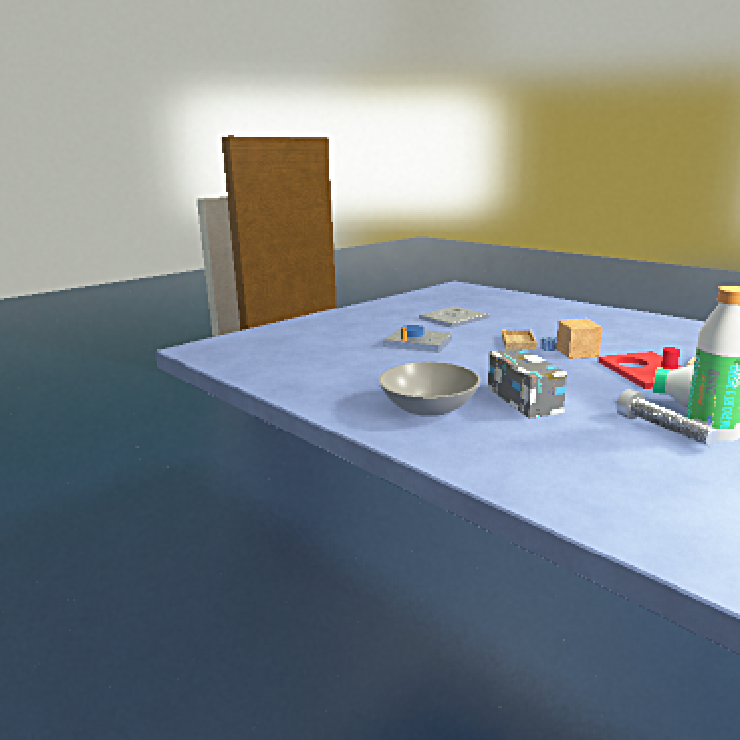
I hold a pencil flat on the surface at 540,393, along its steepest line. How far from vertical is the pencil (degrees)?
0 degrees
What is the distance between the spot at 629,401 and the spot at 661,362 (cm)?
15.8 cm
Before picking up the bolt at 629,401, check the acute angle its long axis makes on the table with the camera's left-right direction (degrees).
63 degrees
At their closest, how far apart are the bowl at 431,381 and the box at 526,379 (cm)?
3.2 cm
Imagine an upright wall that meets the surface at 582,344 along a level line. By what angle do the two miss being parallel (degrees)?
0 degrees
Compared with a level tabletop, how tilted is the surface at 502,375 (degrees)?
89 degrees
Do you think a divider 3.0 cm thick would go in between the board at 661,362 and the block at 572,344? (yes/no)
No
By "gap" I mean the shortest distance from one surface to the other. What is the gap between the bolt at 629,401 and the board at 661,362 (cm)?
8.1 cm
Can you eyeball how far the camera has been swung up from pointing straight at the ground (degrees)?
70 degrees
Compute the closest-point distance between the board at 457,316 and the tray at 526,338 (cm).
9.1 cm
